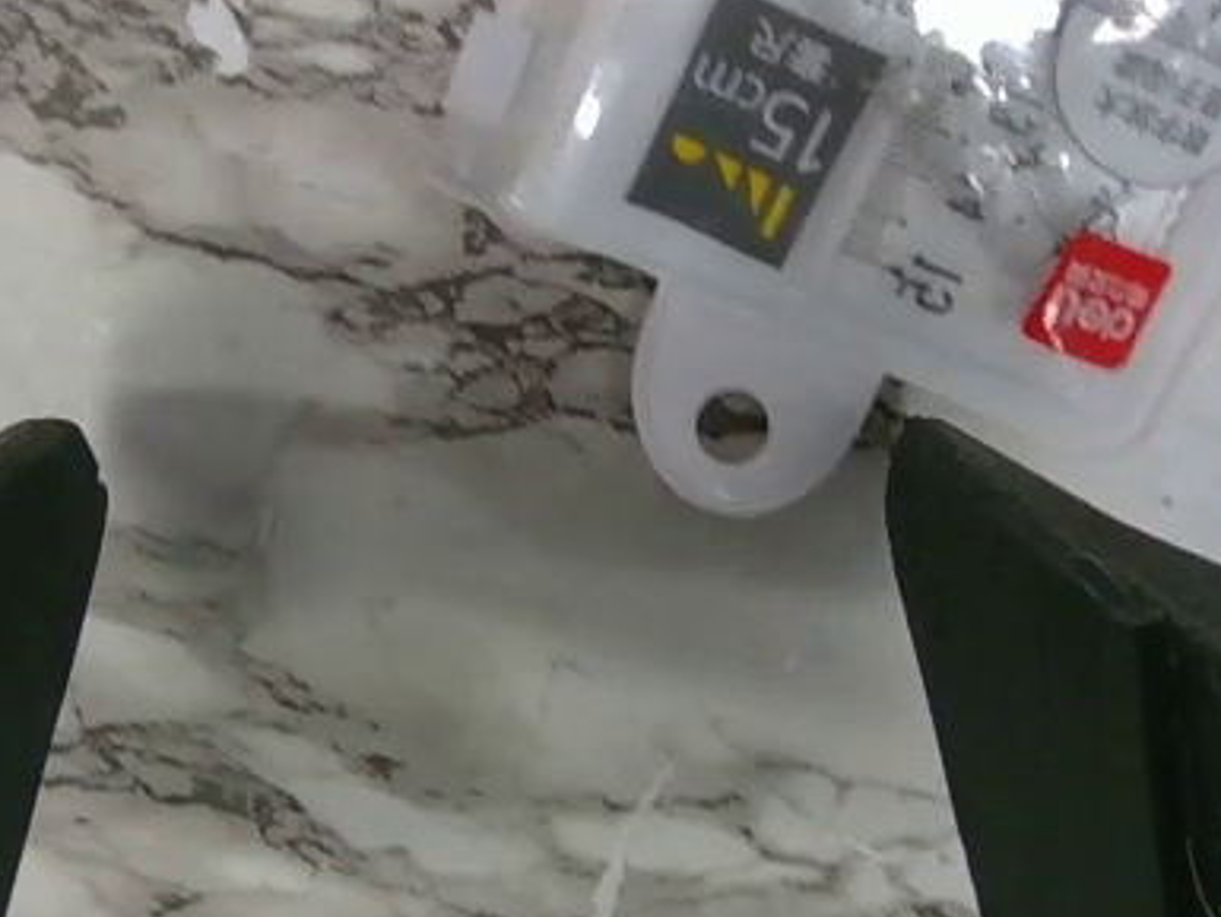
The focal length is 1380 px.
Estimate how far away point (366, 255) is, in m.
0.15
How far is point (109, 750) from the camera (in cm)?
17.3
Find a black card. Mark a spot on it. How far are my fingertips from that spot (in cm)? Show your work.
Where the fingertips would meet: at (486, 449), depth: about 14.9 cm
Black card: at (775, 90), depth: about 14.2 cm
Ahead = object depth - fingertip depth = 14.2 - 14.9 = -0.7 cm
Right of the fingertips: about 3.0 cm
Down from the fingertips: about -3.8 cm
Distance = sqrt(ahead^2 + right^2 + down^2) = sqrt((-0.7)^2 + 3.0^2 + (-3.8)^2) = 4.9 cm
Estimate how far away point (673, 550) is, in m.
0.16
